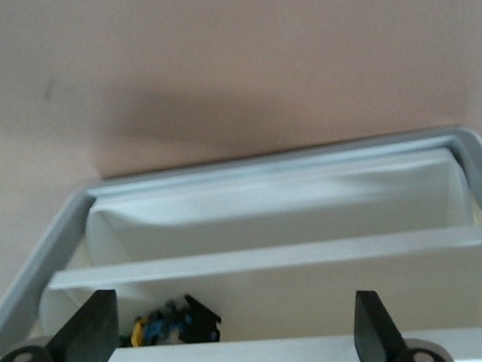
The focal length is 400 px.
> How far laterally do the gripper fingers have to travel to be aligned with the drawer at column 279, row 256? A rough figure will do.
2 cm to the right.
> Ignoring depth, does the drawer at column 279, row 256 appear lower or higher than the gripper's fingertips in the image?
Higher.
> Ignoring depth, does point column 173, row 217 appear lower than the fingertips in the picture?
No.
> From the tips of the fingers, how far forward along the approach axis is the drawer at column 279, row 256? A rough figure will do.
5 cm.
